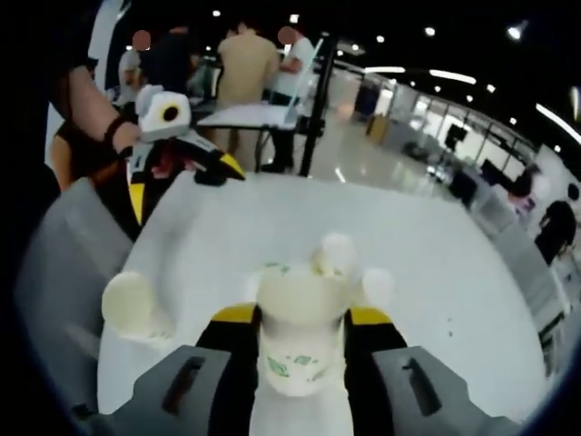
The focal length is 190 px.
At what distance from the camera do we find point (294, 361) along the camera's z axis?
9.5 centimetres

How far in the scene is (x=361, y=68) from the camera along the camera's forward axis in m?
3.857

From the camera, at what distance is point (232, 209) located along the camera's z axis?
0.398m

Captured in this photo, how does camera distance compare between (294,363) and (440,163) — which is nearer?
(294,363)

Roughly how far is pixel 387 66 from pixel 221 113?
5.416 metres

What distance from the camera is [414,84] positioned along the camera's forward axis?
3.403m

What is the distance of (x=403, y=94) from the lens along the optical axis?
3685mm

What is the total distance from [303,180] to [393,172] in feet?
10.359

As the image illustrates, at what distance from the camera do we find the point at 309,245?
36.2 cm

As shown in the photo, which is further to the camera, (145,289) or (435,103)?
(435,103)

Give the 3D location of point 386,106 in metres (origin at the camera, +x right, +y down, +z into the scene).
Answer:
(2.300, -3.052, 4.106)

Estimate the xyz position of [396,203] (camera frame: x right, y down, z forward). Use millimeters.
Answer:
(310, -55, 565)

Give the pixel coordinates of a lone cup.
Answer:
(127, 310)

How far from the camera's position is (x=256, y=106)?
67.0 centimetres

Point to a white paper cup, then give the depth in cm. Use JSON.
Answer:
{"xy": [295, 359], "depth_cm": 9.4}

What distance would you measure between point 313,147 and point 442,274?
54.7cm

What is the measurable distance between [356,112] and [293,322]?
5.694m

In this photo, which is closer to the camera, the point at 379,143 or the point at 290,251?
the point at 290,251

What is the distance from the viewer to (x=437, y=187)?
125.45 inches
